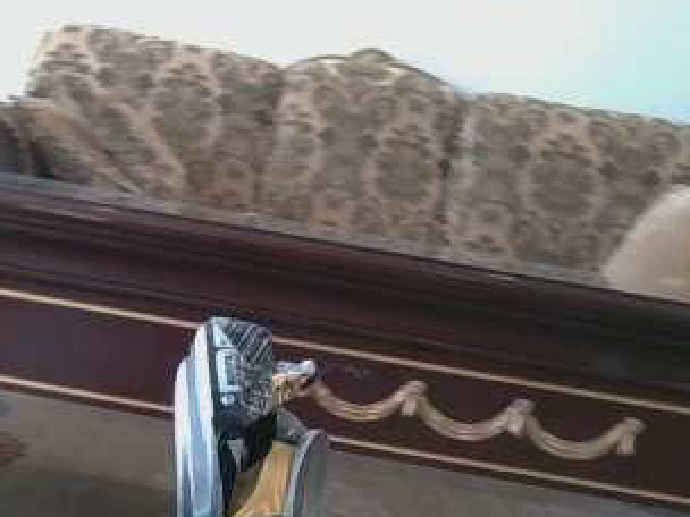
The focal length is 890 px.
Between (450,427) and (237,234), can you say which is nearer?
(237,234)

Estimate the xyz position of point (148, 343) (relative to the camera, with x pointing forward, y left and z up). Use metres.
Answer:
(0.884, 0.199, -0.086)

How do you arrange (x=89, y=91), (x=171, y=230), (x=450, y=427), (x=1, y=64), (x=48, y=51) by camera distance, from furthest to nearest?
(x=1, y=64) → (x=48, y=51) → (x=89, y=91) → (x=450, y=427) → (x=171, y=230)

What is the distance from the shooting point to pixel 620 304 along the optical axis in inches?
35.08

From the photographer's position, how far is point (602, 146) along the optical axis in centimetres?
270.0

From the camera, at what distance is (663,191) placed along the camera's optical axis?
8.849 feet

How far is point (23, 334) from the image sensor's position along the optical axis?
0.872 metres

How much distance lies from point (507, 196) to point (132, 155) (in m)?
1.095

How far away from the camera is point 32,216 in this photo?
0.836 metres

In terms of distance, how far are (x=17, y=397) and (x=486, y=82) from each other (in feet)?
5.962

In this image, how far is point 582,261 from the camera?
2.601 meters

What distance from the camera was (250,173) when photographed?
261.6cm

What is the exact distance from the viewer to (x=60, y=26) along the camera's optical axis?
260.6cm

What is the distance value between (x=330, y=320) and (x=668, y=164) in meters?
2.054

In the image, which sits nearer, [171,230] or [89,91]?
[171,230]

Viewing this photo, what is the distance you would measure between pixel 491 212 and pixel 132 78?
1.097 meters

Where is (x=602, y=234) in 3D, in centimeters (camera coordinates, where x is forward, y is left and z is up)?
(266.5, -70.6, 5.9)

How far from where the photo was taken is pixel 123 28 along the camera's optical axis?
287.3 cm

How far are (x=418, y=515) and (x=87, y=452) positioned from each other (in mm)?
643

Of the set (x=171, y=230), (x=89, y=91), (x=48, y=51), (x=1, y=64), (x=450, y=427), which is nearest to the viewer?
(x=171, y=230)

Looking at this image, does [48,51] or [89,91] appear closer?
[89,91]

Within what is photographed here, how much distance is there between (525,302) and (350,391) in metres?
0.188

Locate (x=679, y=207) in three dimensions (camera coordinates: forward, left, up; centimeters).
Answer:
(251.0, -85.3, 12.4)
